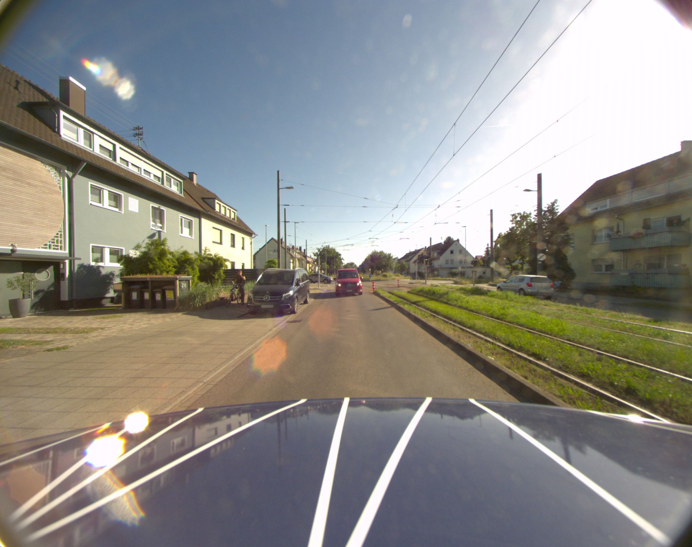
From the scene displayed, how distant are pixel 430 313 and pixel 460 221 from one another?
19.5 meters

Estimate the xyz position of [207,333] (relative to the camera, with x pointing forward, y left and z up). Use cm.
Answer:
(706, 408, -166)

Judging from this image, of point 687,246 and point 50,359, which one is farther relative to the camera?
point 687,246

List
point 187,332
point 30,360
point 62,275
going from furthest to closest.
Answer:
point 62,275, point 187,332, point 30,360

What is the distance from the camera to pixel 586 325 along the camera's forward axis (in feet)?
23.3

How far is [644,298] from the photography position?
547 inches

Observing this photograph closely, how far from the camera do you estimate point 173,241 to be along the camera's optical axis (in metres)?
16.8

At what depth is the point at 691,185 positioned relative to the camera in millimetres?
16388

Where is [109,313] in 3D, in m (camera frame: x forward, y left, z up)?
(10.39, 10.16, -1.59)

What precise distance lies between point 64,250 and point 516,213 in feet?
192

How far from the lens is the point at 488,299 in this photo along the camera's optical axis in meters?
13.1

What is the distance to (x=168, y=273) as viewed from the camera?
12.6m

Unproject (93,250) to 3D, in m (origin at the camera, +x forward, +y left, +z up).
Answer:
(11.59, 12.14, 1.22)

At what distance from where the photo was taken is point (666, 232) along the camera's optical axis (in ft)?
53.8

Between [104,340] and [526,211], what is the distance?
5996cm

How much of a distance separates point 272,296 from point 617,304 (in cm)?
1767

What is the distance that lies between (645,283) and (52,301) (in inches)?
1364

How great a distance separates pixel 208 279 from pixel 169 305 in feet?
25.2

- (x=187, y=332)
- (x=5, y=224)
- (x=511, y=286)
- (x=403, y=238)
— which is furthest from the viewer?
(x=403, y=238)

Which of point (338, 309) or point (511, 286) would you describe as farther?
point (511, 286)

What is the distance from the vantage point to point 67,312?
10380mm

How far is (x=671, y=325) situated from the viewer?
25.4 feet

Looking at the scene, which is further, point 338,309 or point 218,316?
point 338,309
